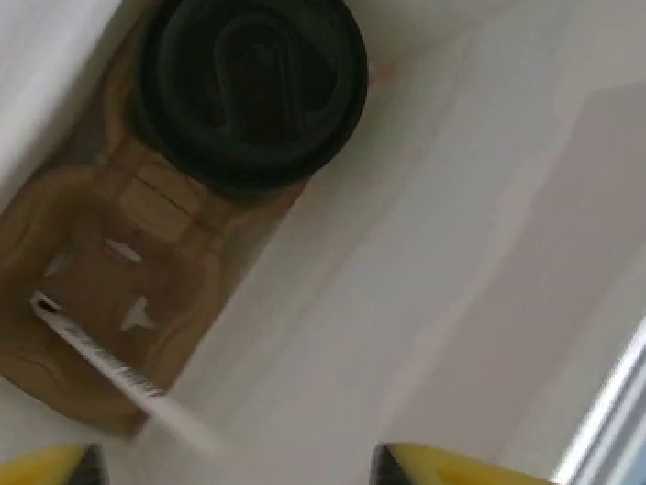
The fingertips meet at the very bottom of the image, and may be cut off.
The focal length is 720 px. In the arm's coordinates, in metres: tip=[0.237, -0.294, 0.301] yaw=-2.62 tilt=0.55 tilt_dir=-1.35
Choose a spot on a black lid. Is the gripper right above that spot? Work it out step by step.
Black lid: at (250, 76)
Where the gripper would land: (139, 320)
Gap right in the image ~ 0.035 m
Gap up in the image ~ 0.094 m
Image right, in the arm's axes = (cos(yaw), sin(yaw)) = (cos(-2.62), sin(-2.62)) = (-0.867, -0.498)
Image up, in the arm's axes = (-sin(yaw), cos(yaw)) = (0.498, -0.867)
Move = gap right * image right + gap up * image up = 0.035 * (-0.867, -0.498) + 0.094 * (0.498, -0.867) = (0.016, -0.099) m
New position = tip + move = (0.237, -0.294) + (0.016, -0.099) = (0.253, -0.393) m
Distance to move = sqrt(0.016**2 + (-0.099)**2) = 0.100 m
Lined up (within 0.02 m)? 0.100 >= 0.02, so no
